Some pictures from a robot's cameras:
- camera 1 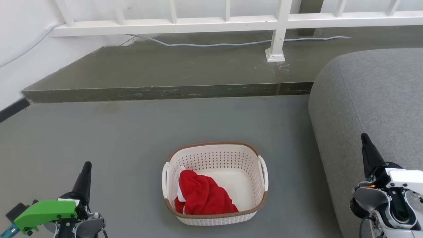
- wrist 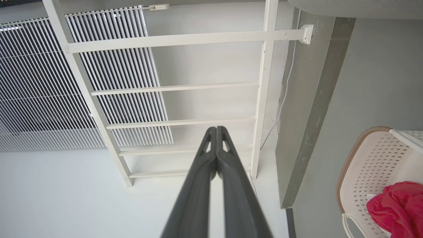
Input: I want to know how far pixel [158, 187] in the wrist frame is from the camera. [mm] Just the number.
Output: 1110
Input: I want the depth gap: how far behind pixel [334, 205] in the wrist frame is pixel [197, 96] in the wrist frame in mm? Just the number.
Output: 414
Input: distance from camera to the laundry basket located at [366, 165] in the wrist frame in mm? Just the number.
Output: 406
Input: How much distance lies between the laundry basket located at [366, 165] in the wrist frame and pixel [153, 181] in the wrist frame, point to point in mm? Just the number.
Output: 1126
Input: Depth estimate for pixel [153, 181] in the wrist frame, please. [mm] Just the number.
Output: 1122
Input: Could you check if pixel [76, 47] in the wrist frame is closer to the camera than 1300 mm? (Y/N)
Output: Y
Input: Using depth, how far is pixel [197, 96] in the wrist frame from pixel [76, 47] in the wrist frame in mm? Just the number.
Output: 655
